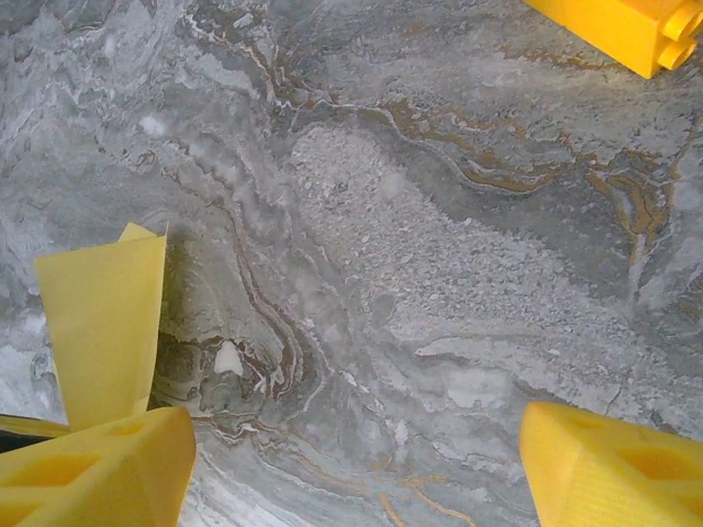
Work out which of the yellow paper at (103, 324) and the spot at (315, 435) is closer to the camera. The spot at (315, 435).
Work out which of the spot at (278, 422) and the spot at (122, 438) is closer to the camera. The spot at (122, 438).
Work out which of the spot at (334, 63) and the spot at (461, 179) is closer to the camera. The spot at (461, 179).
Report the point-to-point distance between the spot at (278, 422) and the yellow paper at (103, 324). 12.2 cm.
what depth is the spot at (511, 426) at 15.3 cm.
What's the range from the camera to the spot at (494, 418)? 15.7 cm.
